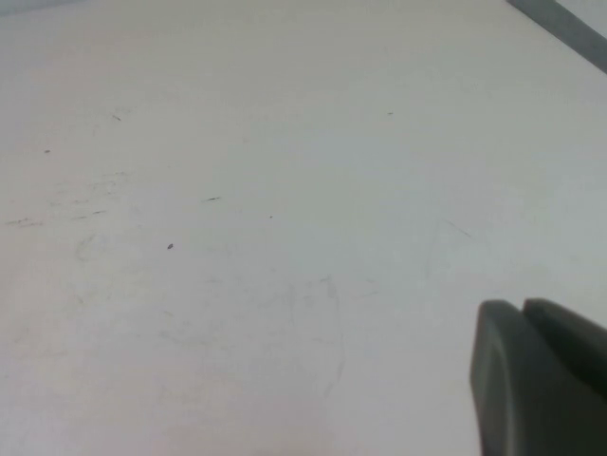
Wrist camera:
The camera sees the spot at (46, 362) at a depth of 0.291 m.
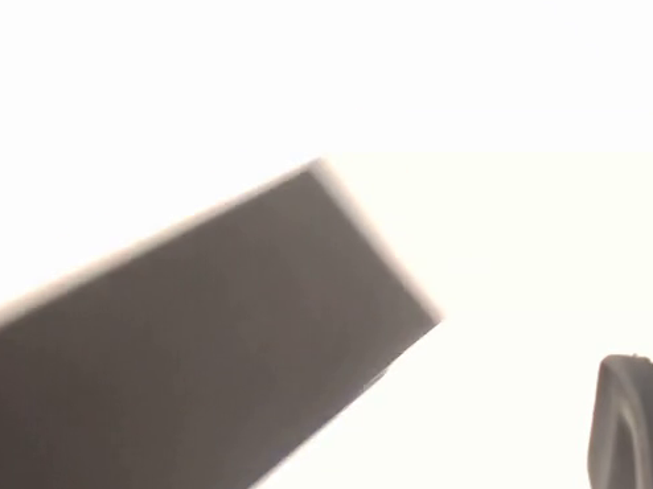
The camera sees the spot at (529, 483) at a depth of 0.277 m.
